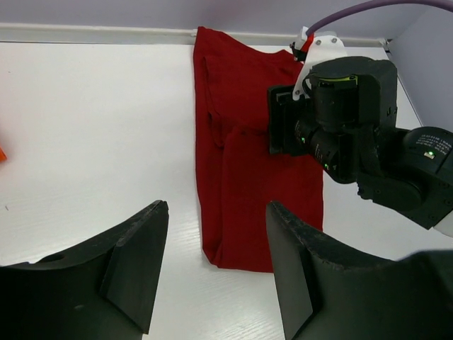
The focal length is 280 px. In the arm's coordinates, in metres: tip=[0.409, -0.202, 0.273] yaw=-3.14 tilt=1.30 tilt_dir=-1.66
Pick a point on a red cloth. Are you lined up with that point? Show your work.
Red cloth: pixel (239, 177)
Going straight down, the gripper lands at: (162, 255)
Offset right in the picture ≈ 0.107 m
Offset up in the picture ≈ 0.121 m
Picture right, in the arm's axes = (cos(yaw), sin(yaw)) = (cos(-3.14), sin(-3.14)) = (-1.000, -0.002)
Picture up, in the arm's axes = (-sin(yaw), cos(yaw)) = (0.002, -1.000)
Move = offset right × picture right + offset up × picture up = 0.107 × (-1.000, -0.002) + 0.121 × (0.002, -1.000) = (-0.107, -0.121) m
Goal = tip + move = (0.409, -0.202) + (-0.107, -0.121) = (0.302, -0.323) m
Length of the move = √((-0.107)² + (-0.121)²) = 0.162 m
Lined up (within 0.02 m)? 0.162 ≥ 0.02, so no
